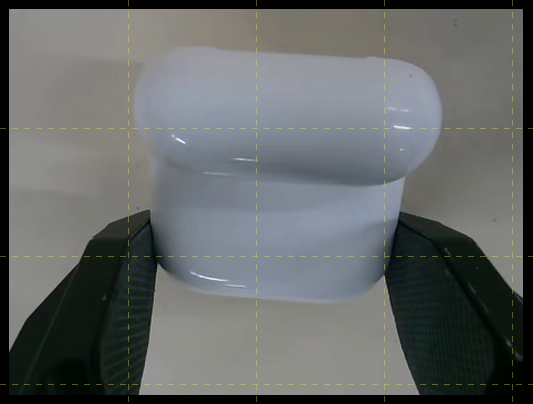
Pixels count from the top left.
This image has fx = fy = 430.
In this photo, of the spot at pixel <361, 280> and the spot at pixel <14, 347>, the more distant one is the spot at pixel <361, 280>.
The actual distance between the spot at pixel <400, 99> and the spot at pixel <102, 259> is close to 0.055 m.
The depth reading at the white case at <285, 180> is 0.077 m.
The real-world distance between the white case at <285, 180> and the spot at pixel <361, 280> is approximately 0.028 m.
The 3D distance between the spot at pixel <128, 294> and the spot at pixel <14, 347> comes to 0.019 m.
